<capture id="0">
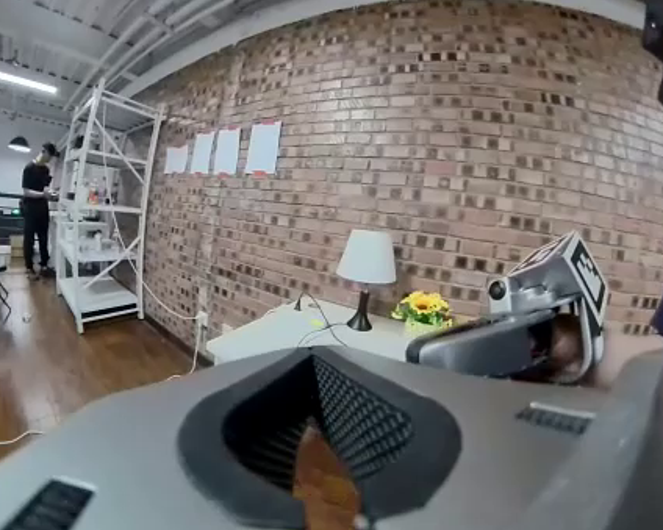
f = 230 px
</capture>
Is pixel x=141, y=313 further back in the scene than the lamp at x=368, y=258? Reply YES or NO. YES
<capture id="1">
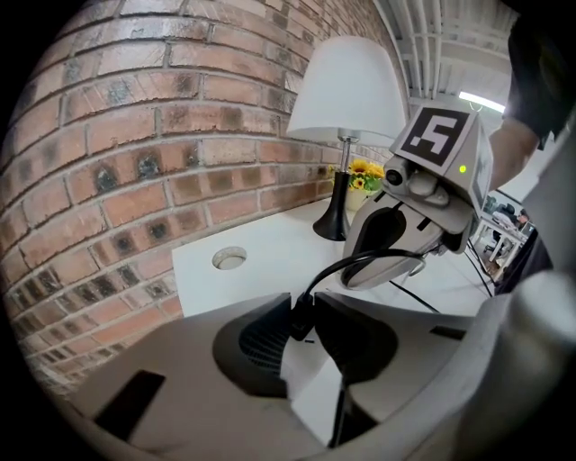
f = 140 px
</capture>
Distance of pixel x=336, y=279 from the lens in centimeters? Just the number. 18.3
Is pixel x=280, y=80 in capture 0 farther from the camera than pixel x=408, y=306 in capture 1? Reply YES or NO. YES
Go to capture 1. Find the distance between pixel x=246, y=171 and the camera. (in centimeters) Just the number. 26.8
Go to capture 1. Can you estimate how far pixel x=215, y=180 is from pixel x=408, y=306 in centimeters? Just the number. 37.2
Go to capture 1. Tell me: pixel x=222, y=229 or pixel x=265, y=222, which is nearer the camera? pixel x=222, y=229
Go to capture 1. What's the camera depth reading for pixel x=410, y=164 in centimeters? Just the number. 9.9
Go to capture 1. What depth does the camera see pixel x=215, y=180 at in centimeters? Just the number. 22.9
